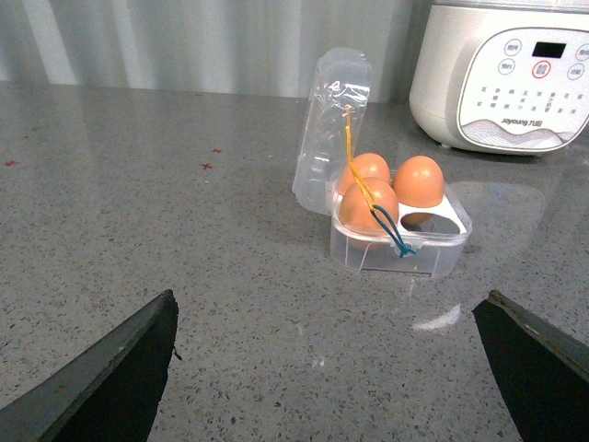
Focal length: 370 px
**Question:** To bring the white appliance at pixel x=500, y=87 to the box at pixel x=340, y=87, should the robot move it toward the left or the right side of the image?
**Answer:** Left

**Question:** Find the white appliance at pixel x=500, y=87 in the image. Is the egg at pixel x=371, y=165 to the right or left of it?
**Answer:** Left

**Question:** Compared with the white appliance at pixel x=500, y=87, is the egg at pixel x=371, y=165 farther from the camera or closer to it?
**Answer:** Closer

